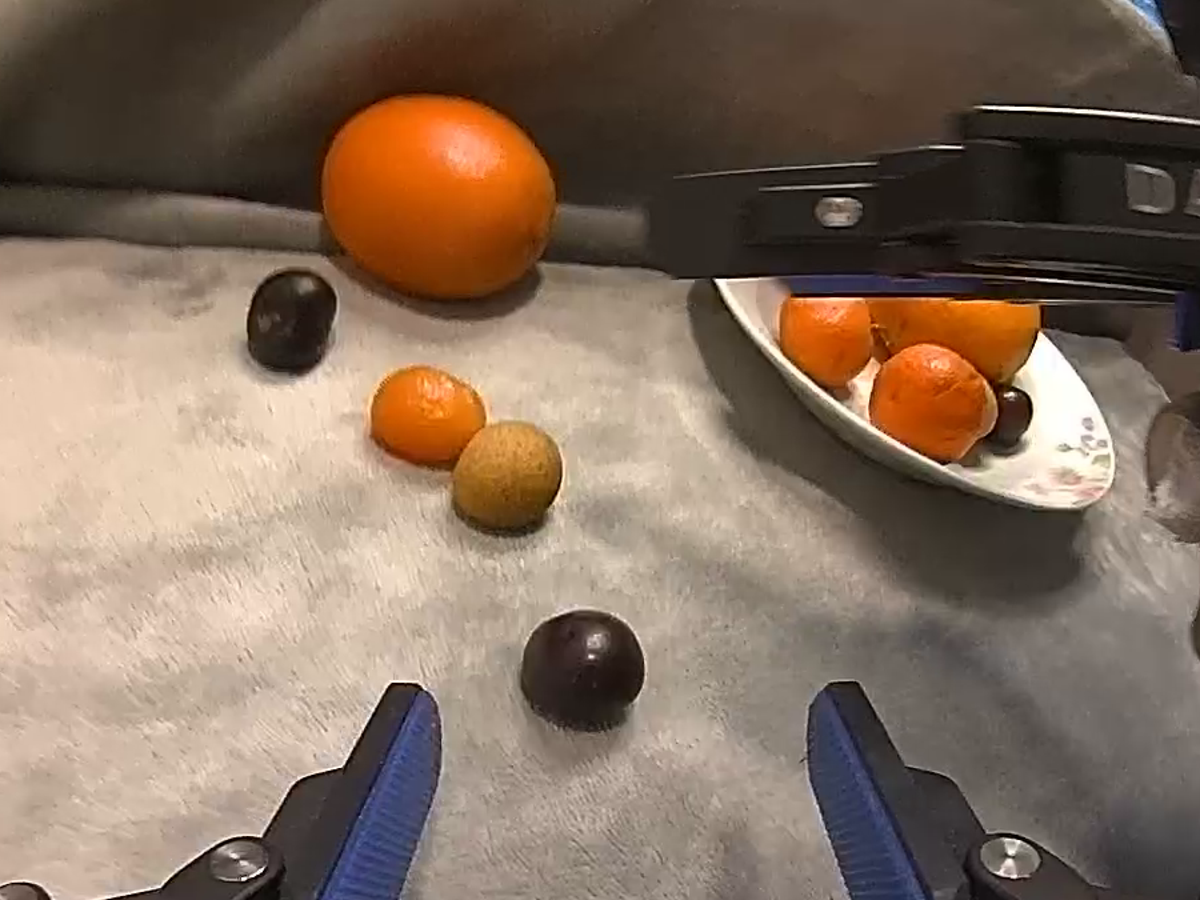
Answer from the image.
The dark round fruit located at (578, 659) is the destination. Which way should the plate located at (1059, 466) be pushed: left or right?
left
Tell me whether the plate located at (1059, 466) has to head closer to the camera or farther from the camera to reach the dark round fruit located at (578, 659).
closer
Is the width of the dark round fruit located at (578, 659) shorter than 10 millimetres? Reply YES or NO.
NO
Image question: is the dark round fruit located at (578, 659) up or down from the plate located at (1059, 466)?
down
